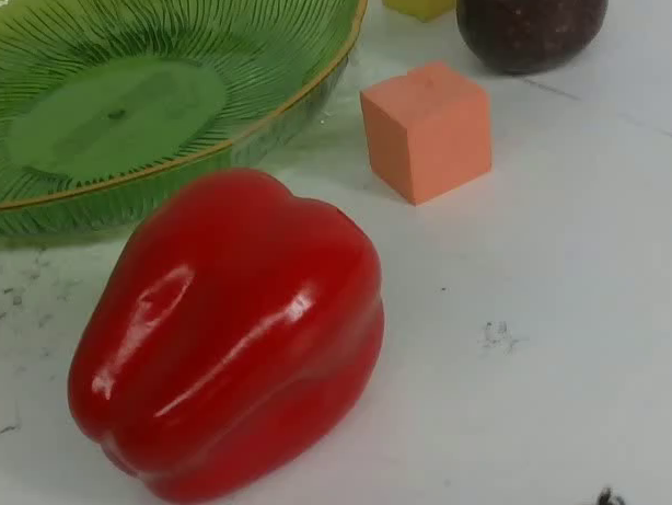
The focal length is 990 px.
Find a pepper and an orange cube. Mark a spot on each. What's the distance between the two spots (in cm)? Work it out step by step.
Pepper: pixel (227, 355), depth ~ 25.3 cm
Orange cube: pixel (426, 108), depth ~ 36.2 cm
Offset across the image ~ 10.8 cm
Depth offset = 36.2 - 25.3 = 10.9 cm
Straight-line distance = sqrt(offset across the image**2 + depth offset**2) = sqrt(10.8**2 + 10.9**2) = 15.3 cm
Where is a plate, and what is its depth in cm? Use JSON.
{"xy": [100, 76], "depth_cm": 50.4}
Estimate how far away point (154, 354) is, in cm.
25.7
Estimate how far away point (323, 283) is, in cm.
25.8
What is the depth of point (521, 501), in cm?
27.1
